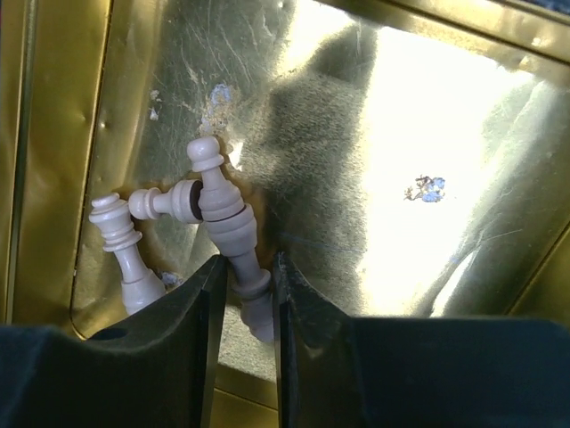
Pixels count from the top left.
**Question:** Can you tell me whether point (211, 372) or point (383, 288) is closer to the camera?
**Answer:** point (211, 372)

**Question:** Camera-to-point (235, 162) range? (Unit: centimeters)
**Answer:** 13.8

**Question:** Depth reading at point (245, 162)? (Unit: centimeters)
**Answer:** 13.8

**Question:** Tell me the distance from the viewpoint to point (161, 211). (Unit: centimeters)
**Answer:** 14.0

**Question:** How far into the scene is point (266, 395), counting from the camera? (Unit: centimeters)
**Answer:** 17.5

